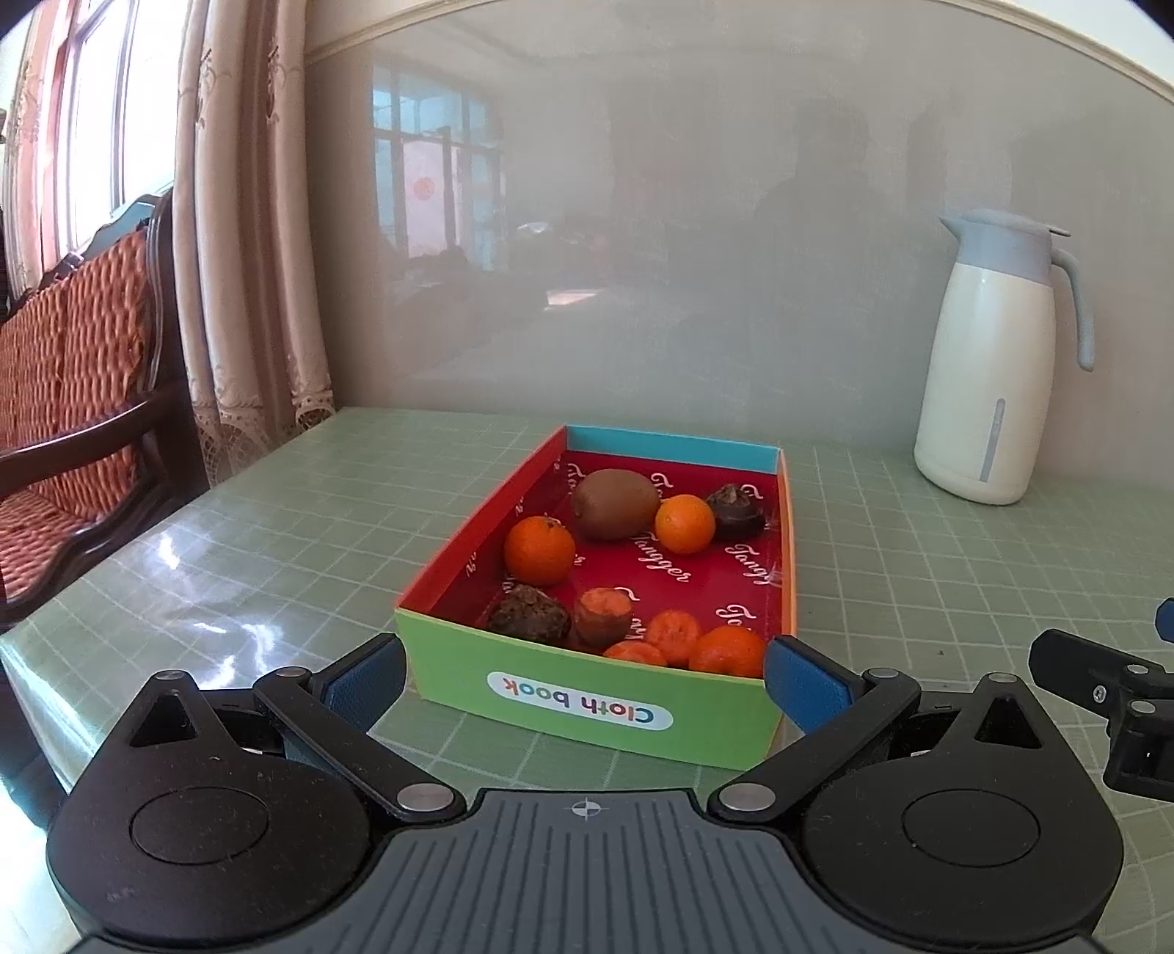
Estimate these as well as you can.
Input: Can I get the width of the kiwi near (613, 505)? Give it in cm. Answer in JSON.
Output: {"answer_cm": 5.6}
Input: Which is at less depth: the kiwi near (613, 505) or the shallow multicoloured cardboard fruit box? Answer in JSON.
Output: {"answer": "shallow multicoloured cardboard fruit box"}
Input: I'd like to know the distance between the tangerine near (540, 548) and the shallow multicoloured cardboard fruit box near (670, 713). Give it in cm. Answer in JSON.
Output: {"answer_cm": 13.6}
